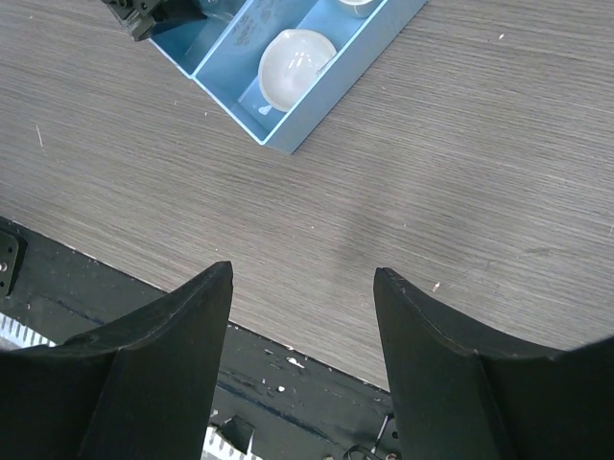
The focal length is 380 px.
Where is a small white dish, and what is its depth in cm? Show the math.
Position in the image: (293, 61)
Opposite edges: (264, 98), (315, 33)
Span in the image = √((315 − 264)² + (98 − 33)²) = 83 px
Real span ≈ 6.3 cm
Depth = focal length × real span / span in the image = 380 × 6.3 / 83 = 28.8 cm
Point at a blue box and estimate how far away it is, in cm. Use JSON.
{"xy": [216, 53], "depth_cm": 25.9}
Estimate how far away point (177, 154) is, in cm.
35.2
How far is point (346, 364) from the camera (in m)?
0.316
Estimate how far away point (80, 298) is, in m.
0.389
